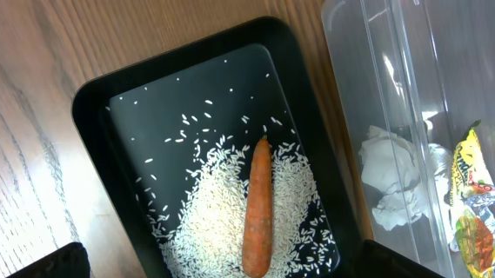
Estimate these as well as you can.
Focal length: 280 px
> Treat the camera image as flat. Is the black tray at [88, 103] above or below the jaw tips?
Above
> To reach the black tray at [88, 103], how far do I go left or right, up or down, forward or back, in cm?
10.7 to the left, 1.0 up, 15.6 forward
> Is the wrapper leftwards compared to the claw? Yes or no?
No
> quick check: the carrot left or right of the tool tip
right
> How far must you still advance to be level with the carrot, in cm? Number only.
13.9
